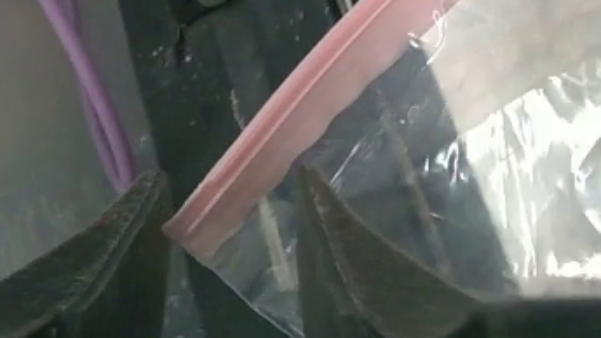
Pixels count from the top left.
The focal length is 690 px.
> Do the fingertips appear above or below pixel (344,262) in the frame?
The fingertips appear above pixel (344,262) in the frame.
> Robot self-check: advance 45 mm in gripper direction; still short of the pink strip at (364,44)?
no
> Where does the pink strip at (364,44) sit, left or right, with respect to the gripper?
Pretty sure it's right.
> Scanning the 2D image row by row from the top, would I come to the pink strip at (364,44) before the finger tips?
Yes.
